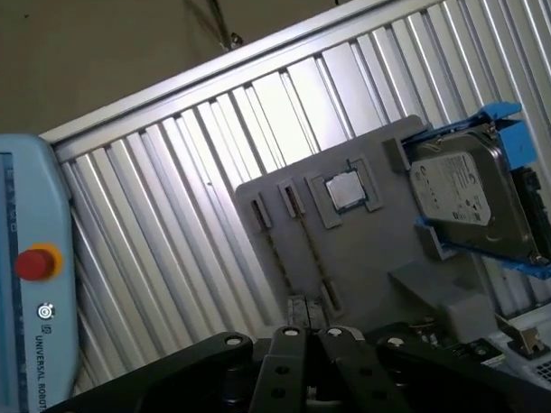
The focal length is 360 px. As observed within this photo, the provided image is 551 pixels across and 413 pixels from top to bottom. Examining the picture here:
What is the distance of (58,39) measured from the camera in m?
1.135

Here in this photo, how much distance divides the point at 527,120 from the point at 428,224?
15.7 centimetres

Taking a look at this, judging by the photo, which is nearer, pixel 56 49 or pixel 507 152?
pixel 507 152

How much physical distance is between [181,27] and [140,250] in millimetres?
984

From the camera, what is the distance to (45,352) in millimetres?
350

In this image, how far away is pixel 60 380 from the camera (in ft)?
1.159

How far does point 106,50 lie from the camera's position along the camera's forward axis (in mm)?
1136

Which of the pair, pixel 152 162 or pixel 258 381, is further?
pixel 152 162

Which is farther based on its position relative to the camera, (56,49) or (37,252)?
(56,49)

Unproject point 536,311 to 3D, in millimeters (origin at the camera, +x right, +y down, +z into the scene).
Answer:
(283, 114, 378)

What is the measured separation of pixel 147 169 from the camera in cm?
37.4

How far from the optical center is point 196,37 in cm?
113.3

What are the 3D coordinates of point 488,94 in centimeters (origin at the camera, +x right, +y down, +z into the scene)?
(22.4, -11.8, 37.1)

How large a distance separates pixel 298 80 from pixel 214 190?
0.472 feet

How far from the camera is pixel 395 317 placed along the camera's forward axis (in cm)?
37.7

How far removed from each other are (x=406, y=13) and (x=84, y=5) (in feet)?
3.770

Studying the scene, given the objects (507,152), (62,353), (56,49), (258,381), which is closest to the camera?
(258,381)

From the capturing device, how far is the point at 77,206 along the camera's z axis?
376 millimetres

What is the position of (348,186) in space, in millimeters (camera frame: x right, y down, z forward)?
(73, -20, 357)

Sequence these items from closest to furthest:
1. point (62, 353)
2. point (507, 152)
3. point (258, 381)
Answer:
point (258, 381), point (507, 152), point (62, 353)

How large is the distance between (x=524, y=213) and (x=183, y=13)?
118.3 cm

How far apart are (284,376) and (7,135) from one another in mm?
376

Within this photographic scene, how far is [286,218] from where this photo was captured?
0.368 m
